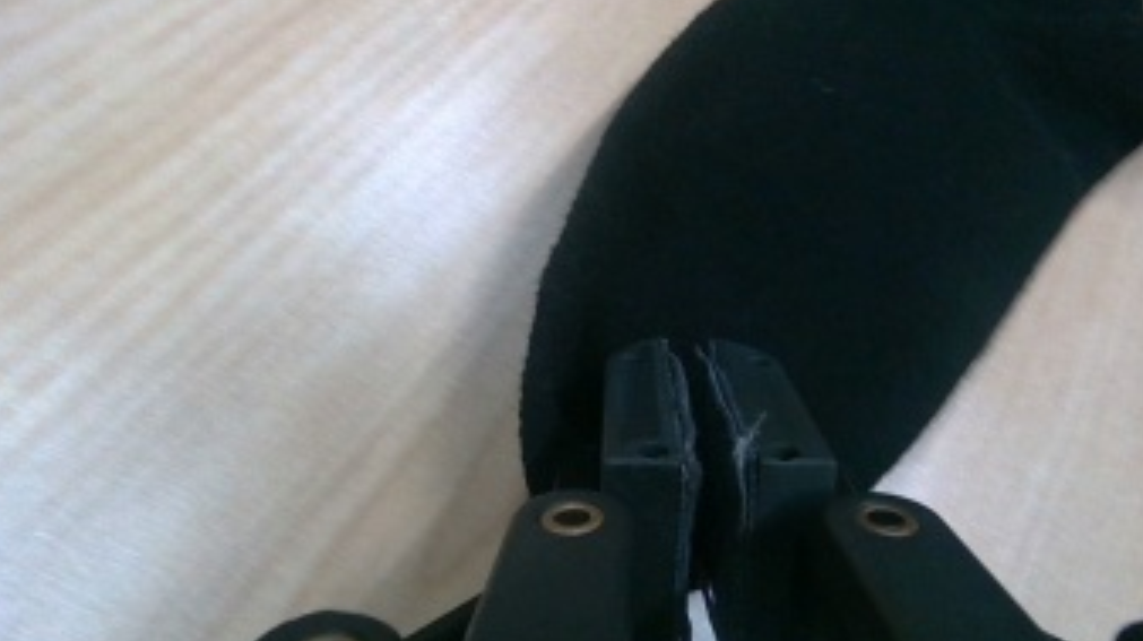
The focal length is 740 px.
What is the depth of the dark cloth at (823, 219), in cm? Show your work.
Real span ≈ 7.8 cm
Endpoints: (651, 72), (976, 350)
Apparent span = sqrt((976 - 651)^2 + (350 - 72)^2) = 428 px
Distance = focal length * real span / apparent span = 740 * 7.8 / 428 = 13.5 cm
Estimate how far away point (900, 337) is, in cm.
11.9
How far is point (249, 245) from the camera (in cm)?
11.2
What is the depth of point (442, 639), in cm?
6.7
